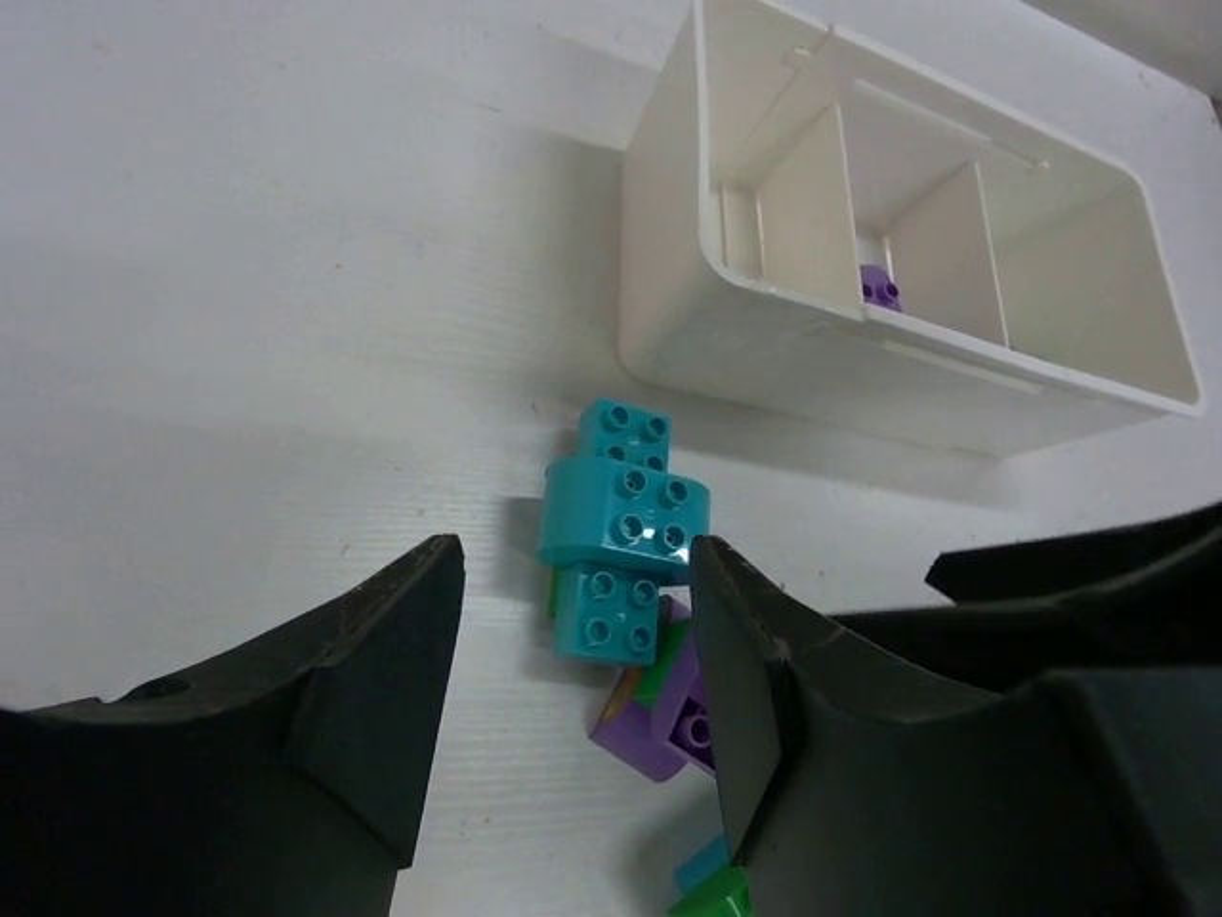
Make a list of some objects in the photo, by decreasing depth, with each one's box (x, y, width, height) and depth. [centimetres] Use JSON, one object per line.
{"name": "purple toy block", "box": [859, 264, 44, 47], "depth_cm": 34.1}
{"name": "white plastic storage box", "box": [621, 0, 580, 455], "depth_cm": 33.2}
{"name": "teal toy block", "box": [577, 399, 93, 73], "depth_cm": 27.7}
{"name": "purple toy block", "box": [590, 672, 95, 109], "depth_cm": 25.5}
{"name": "teal toy block", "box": [554, 564, 105, 103], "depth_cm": 25.5}
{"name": "green toy block", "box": [632, 619, 59, 90], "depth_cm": 25.4}
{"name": "teal toy block", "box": [537, 457, 173, 128], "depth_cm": 24.4}
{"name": "purple toy block", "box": [651, 630, 63, 144], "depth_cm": 23.1}

